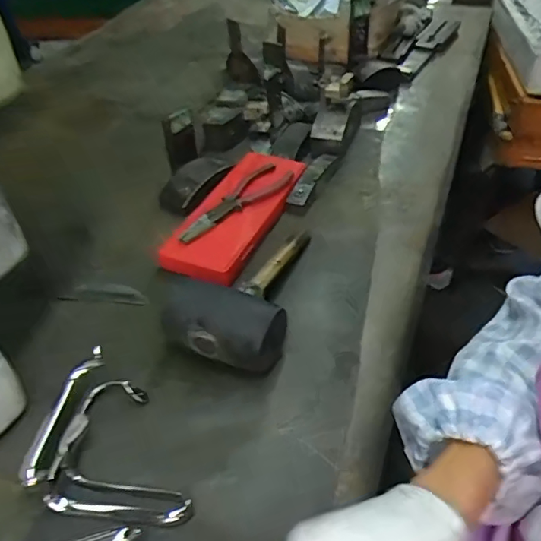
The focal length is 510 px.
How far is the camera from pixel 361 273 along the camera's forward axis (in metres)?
0.63

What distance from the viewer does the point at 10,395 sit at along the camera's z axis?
0.46 metres

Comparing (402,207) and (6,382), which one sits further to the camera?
(402,207)

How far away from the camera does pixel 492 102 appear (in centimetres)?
136.2

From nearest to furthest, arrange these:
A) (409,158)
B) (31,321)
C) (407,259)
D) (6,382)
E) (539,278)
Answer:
(539,278)
(6,382)
(31,321)
(407,259)
(409,158)

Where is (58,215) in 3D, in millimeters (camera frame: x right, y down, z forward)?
(-273, -71, 663)

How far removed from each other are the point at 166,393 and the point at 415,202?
452 millimetres

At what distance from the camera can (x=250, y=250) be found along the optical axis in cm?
64.6

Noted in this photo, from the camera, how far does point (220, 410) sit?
1.601 feet

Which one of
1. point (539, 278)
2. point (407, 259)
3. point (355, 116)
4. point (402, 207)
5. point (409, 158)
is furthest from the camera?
point (355, 116)

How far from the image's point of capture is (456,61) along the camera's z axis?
45.90 inches

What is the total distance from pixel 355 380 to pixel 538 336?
19.4 cm

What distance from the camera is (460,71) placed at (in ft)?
3.63

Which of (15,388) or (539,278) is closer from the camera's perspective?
(539,278)

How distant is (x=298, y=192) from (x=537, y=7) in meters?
1.19

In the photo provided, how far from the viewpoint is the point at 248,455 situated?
45.3 cm

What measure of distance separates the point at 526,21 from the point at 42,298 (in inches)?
56.98

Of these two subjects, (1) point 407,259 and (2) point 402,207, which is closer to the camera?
(1) point 407,259

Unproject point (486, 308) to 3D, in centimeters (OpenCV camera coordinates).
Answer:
(67.7, 12.0, 161.1)

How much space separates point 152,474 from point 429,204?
522mm

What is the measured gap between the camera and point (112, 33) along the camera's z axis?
1.30 meters

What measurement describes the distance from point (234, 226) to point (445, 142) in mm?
441

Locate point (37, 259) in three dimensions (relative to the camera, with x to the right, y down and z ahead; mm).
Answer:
(-284, -13, 627)
